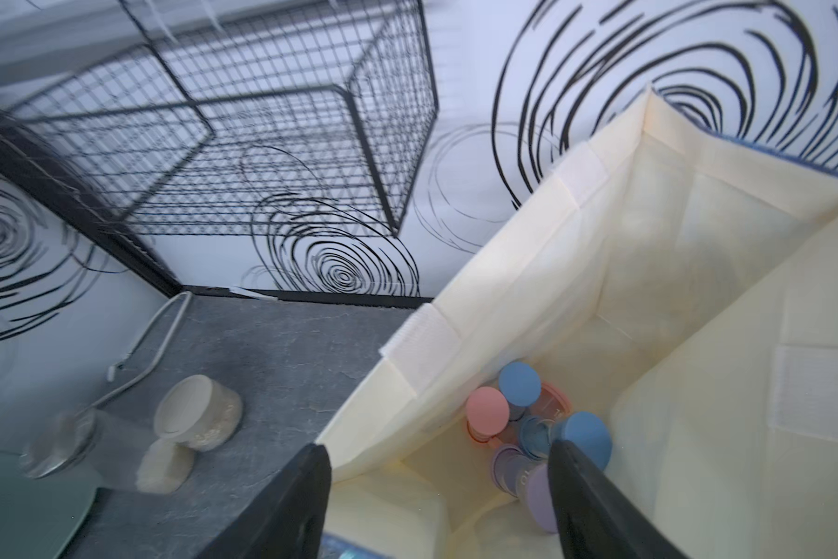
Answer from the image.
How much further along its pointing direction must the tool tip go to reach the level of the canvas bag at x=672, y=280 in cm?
21.4cm
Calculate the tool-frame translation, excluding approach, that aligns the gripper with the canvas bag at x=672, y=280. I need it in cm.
22.8cm right, 5.1cm down
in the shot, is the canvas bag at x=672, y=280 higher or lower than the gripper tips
higher
